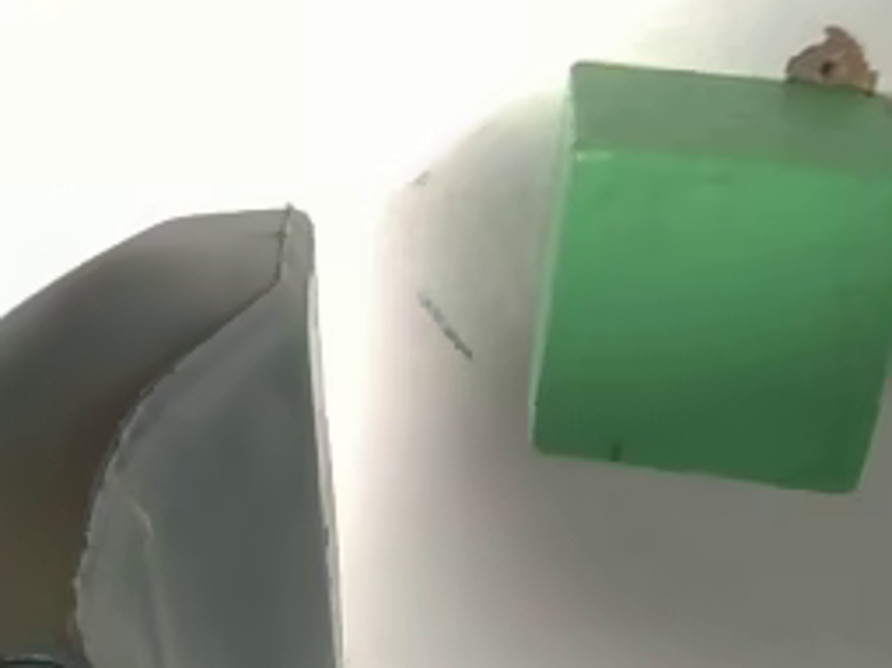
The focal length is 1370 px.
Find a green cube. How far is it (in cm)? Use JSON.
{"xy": [729, 278], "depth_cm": 15.5}
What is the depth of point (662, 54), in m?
0.185
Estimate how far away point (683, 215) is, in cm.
15.3
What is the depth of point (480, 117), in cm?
19.3
